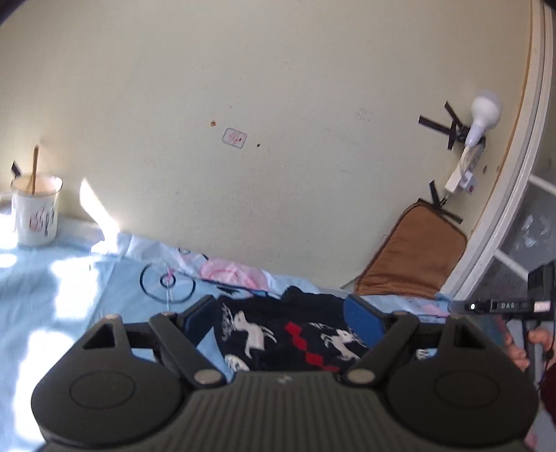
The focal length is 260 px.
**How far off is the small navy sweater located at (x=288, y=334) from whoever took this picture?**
roughly 31.6cm

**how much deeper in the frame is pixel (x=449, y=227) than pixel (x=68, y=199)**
roughly 25.2cm

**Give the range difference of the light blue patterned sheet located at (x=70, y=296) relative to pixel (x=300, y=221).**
roughly -22.9cm

